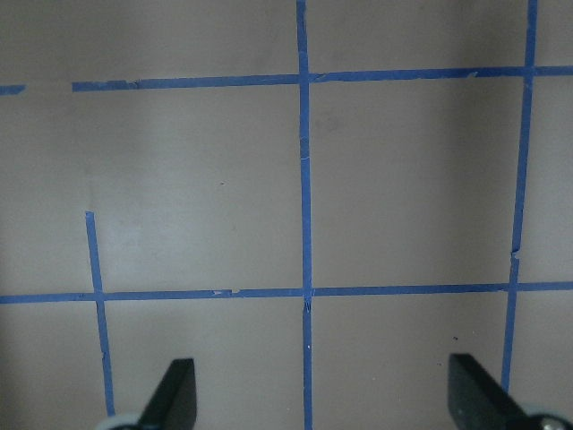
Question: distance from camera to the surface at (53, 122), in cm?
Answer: 45.7

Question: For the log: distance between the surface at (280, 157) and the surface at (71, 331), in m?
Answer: 0.329

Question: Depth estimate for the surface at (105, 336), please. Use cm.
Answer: 50.2

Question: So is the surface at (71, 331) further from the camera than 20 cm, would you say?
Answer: Yes.

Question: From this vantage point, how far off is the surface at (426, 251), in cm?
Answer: 47.6

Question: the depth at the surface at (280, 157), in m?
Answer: 0.459

